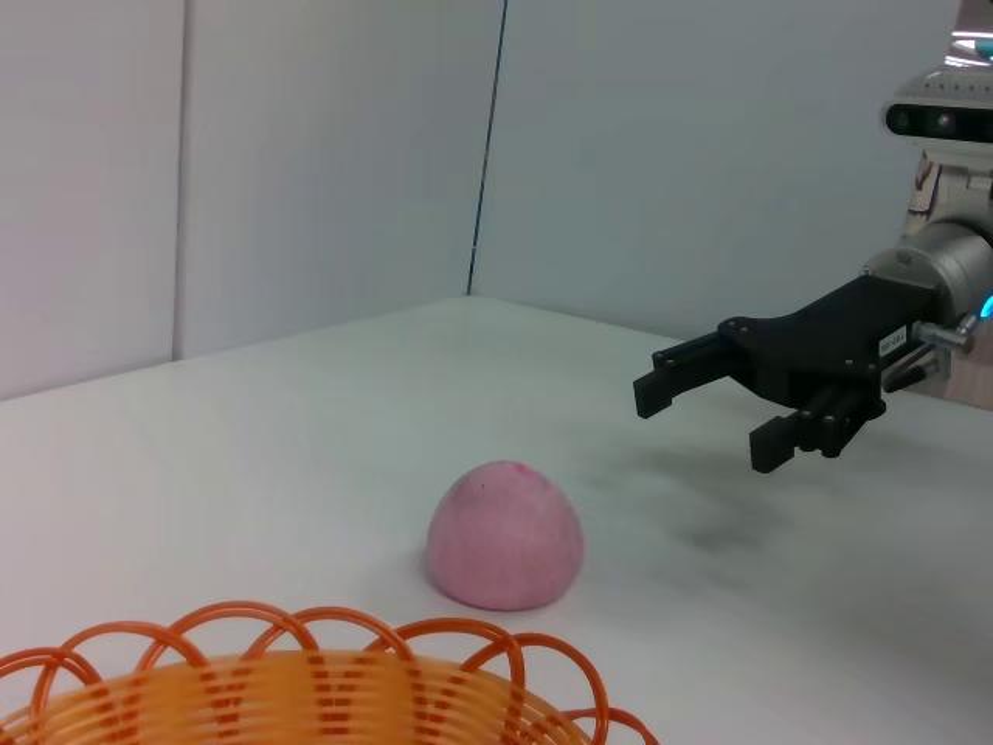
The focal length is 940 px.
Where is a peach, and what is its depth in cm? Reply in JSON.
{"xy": [508, 536], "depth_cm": 34.6}
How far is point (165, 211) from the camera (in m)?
0.56
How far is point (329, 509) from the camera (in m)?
0.42
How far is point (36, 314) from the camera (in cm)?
50.7
